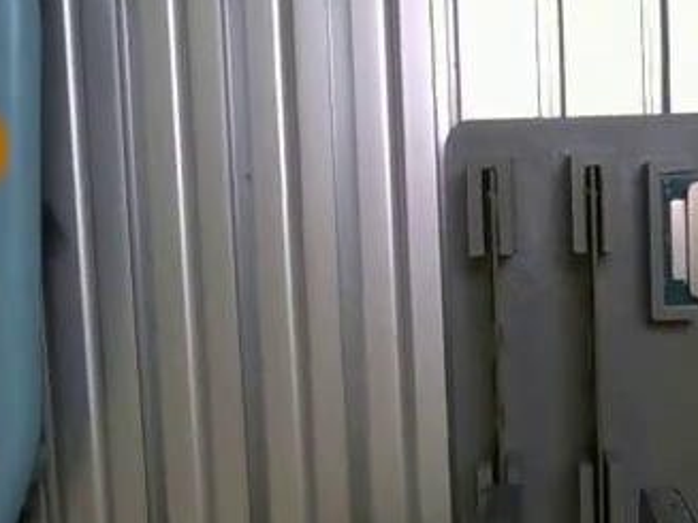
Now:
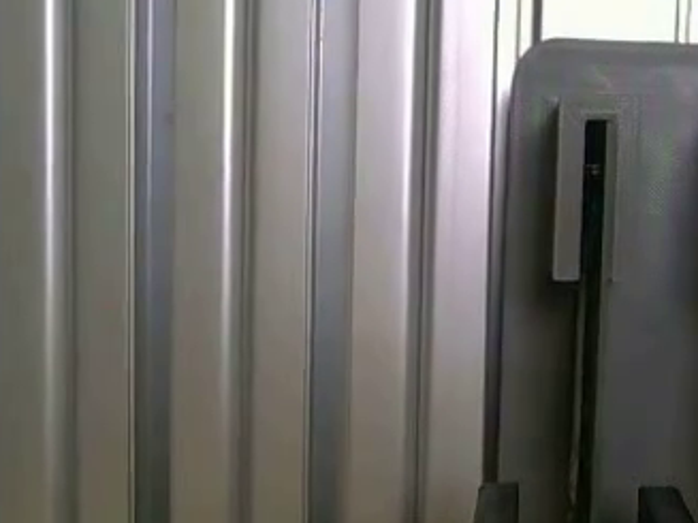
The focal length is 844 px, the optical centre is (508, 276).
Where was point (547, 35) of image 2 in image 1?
[463, 116]
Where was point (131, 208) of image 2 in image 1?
[230, 231]
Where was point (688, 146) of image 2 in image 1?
[547, 175]
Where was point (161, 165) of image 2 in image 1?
[245, 205]
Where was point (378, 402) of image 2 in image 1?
[381, 335]
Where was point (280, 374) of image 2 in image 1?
[323, 323]
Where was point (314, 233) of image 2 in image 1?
[337, 239]
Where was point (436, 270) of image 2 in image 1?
[409, 256]
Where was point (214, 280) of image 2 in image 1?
[281, 270]
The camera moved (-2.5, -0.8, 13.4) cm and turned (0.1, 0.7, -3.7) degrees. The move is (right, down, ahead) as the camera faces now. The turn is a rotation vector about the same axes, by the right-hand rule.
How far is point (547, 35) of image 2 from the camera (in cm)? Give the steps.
In image 1: (463, 116)
Lens distortion: small
Without the rotation = (463, 116) rotated by (-0.1, -0.7, 3.7) degrees = (463, 115)
Disparity in x = 463 - 547 = -84 px
Pixels from centre = 463 - 508 = -45 px
Depth = (focal length * move right - pixels from centre * move ahead) / disparity = (844 * (-2.5) - (-45) * 13.4) / (-84) = (-2110 - (-603)) / (-84) = -1507 / (-84) = 17.9 cm
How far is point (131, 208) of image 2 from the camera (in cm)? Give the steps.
In image 1: (230, 231)
Lens distortion: small
Without the rotation = (230, 231) rotated by (-0.1, -0.7, 3.7) degrees = (222, 214)
Disparity in x = 222 - 131 = 91 px
Pixels from centre = 222 - 508 = -286 px
Depth = (focal length * move right - pixels from centre * move ahead) / disparity = (844 * (-2.5) - (-286) * 13.4) / 91 = (-2110 - (-3832.4)) / 91 = 1722.4 / 91 = 18.9 cm
